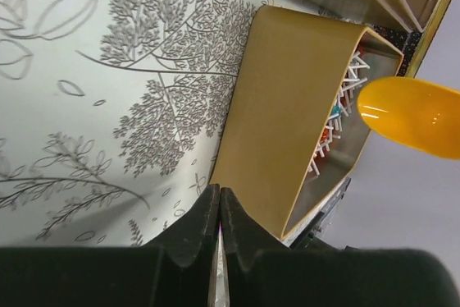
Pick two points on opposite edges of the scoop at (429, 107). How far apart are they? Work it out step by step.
Physical size ≈ 5.7 cm
Edges: (417, 149), (437, 85)
Apparent size = √((437 − 417)² + (149 − 85)²) = 67 px
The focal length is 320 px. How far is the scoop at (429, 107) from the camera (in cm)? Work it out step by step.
Depth = focal length × physical size ÷ apparent size = 320 × 5.7 ÷ 67 = 27.2 cm
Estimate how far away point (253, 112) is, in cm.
16.3
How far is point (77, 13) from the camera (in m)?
0.085
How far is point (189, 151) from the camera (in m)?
0.157
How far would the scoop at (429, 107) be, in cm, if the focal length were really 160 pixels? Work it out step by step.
Depth = focal length × physical size ÷ apparent size = 160 × 5.7 ÷ 67 = 13.6 cm
